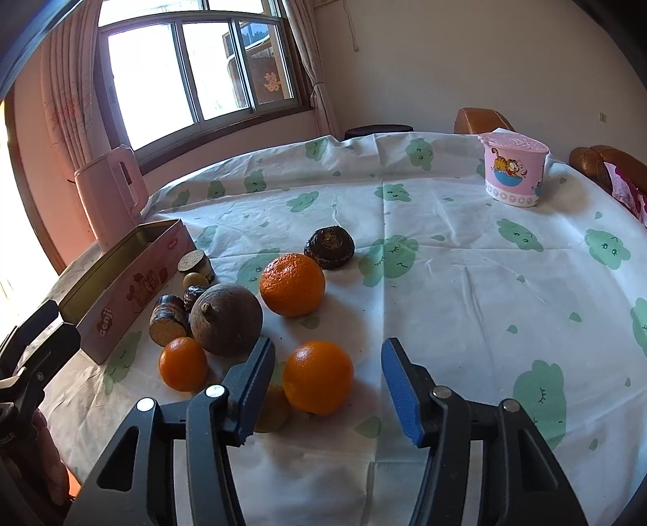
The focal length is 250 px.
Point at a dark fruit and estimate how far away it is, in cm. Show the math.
Location: (331, 247)
Endpoints: (313, 233), (348, 261)
Size in the image = sqrt((348 - 313)**2 + (261 - 233)**2) = 45 px
True size ~ 3.8 cm
Depth = focal length * true size / size in the image = 250 * 3.8 / 45 = 21.1 cm
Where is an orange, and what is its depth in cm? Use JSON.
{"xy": [318, 373], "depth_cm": 10.8}
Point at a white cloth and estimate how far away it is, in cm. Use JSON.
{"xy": [481, 311], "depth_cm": 14.7}
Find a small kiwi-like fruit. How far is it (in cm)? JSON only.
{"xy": [275, 410], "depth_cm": 10.8}
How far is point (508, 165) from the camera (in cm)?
22.0
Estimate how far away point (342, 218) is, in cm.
27.5
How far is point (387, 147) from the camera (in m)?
0.356
